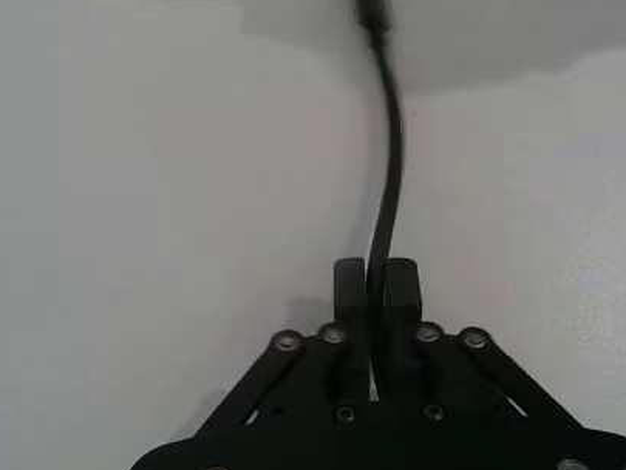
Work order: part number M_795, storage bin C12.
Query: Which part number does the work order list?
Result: The work order lists part number M_795.
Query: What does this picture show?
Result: A black two-fingered gripper is holding a thin black cable above a plain, pale surface.
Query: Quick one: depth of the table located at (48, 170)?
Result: Roughly 21.7 cm.
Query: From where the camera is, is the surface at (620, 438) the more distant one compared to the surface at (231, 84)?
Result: No.
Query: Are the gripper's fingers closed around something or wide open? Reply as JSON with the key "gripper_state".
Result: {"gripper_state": "closed around something"}
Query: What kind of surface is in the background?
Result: A plain, whitish-grey surface
